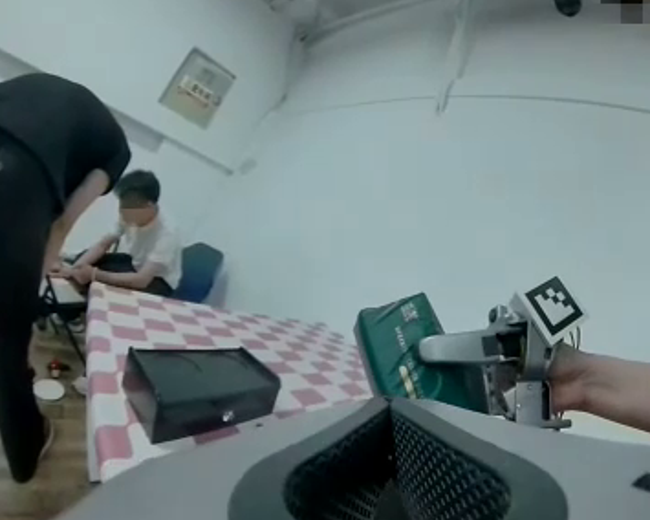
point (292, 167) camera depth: 197 cm
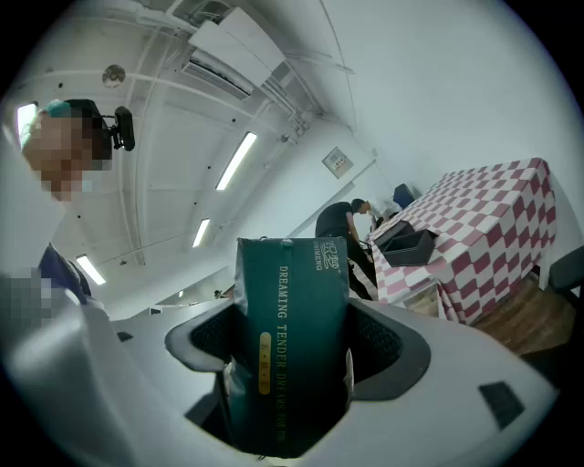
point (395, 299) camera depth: 41 cm
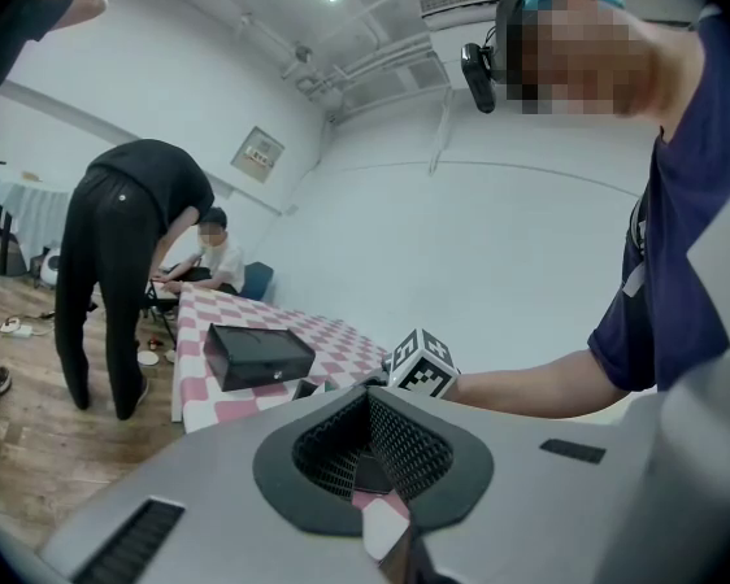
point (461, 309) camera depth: 96 cm
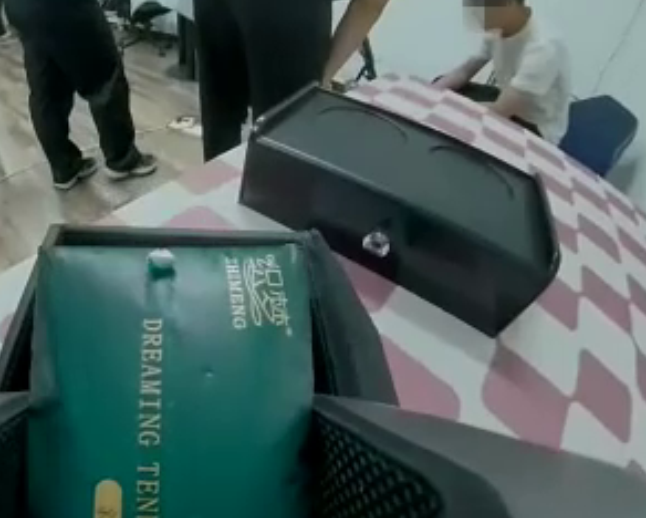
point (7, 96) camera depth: 162 cm
